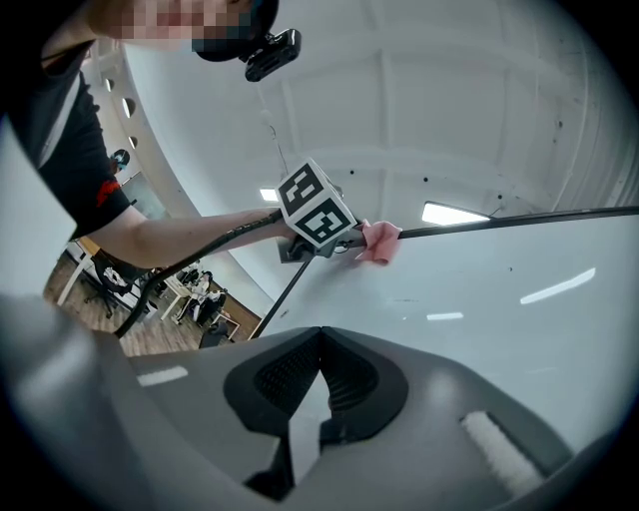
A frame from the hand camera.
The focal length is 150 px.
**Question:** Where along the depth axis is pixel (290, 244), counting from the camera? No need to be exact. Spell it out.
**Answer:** Twenty-six centimetres

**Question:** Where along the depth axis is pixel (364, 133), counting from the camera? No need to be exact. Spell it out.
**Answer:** One hundred sixty-two centimetres

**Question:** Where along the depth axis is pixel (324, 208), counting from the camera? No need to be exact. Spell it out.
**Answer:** Seventeen centimetres

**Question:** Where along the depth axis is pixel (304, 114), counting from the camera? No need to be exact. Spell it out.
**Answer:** One hundred seventy-four centimetres

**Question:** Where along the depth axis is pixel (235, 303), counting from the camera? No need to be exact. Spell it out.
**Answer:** Five hundred forty-three centimetres

